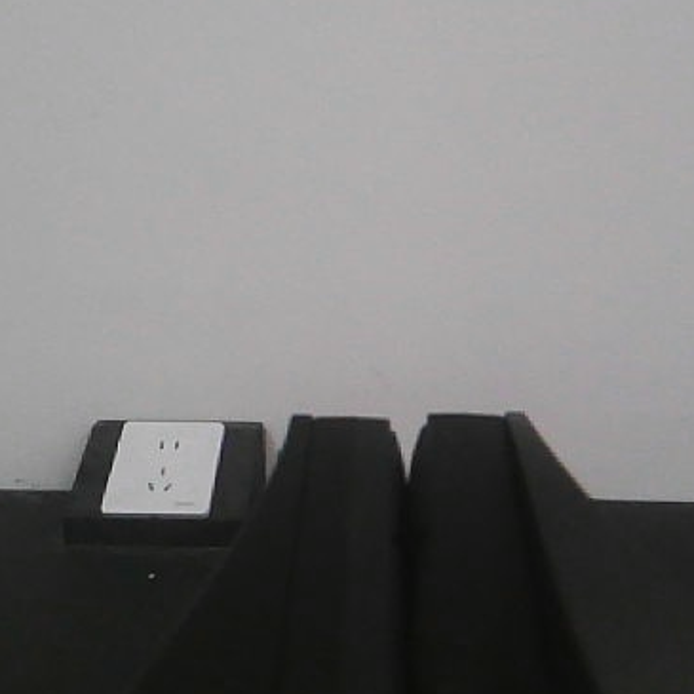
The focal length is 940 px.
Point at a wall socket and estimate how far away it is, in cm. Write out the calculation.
Pixel: (164, 468)
Endpoints: (113, 467), (216, 469)
Span in pixels = √((216 - 113)² + (469 - 467)²) = 103 px
Real span ≈ 8.2 cm
Distance from the camera = focal length · real span / span in pixels = 940 · 8.2 / 103 = 74.8 cm
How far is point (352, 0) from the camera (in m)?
0.741
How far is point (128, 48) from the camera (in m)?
0.747
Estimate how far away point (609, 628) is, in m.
0.076
